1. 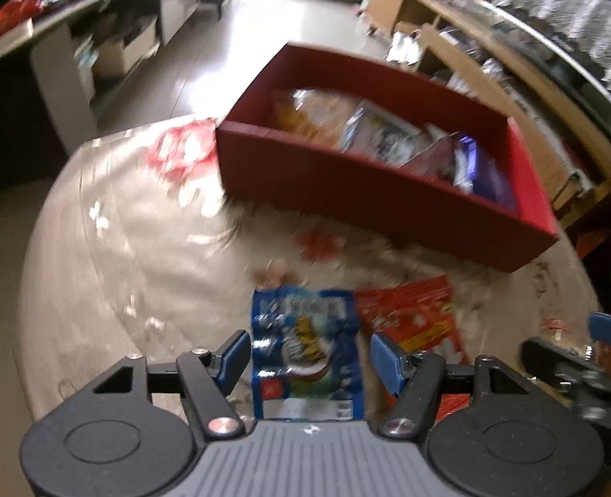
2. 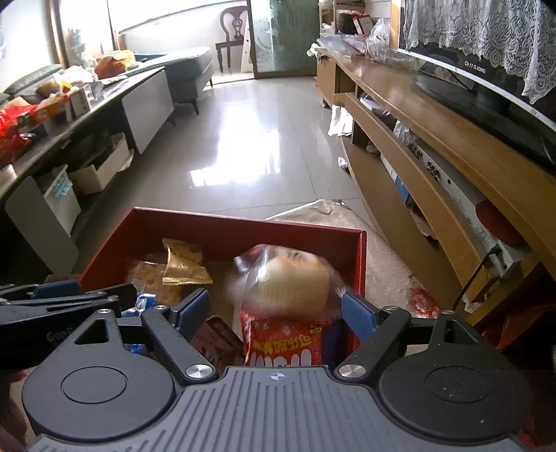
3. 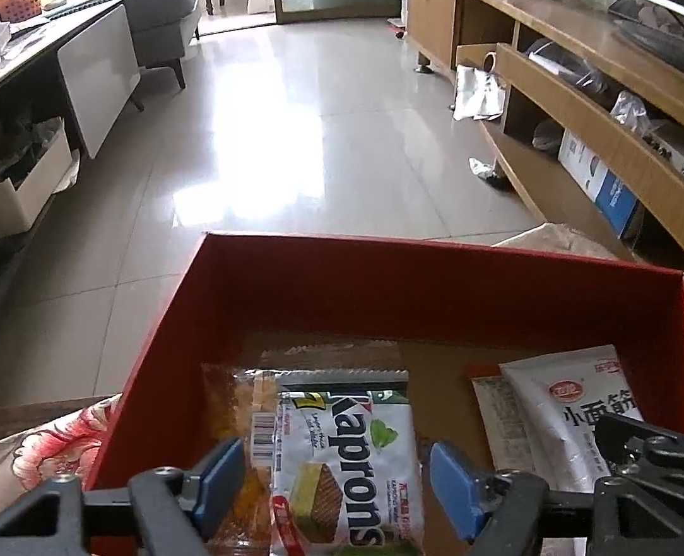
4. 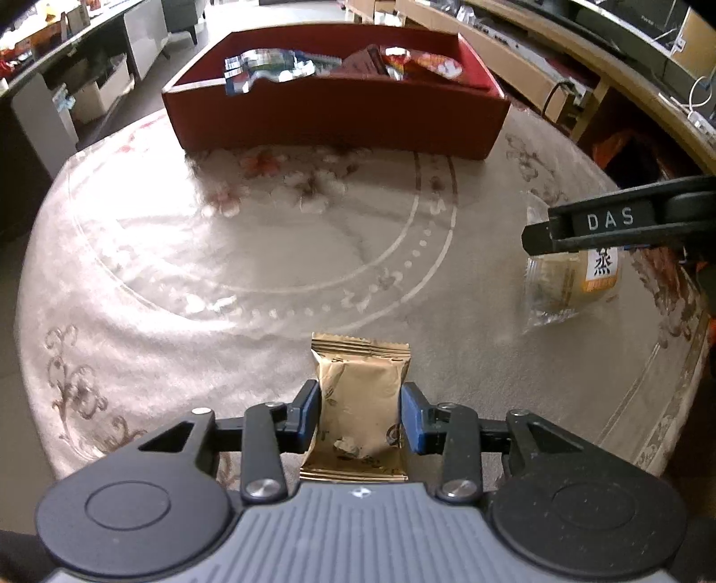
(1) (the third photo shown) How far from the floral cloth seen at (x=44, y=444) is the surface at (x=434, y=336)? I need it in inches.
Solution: Around 9.4 inches, point to point.
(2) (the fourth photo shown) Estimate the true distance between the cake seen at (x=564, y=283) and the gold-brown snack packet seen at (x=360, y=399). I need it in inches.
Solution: I get 5.1 inches.
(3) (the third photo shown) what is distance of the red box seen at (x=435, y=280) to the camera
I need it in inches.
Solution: Around 9.5 inches.
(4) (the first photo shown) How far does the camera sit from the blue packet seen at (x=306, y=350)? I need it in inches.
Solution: The depth is 5.2 inches.
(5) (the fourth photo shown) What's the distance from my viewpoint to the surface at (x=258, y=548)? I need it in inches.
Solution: I'd estimate 1.7 inches.
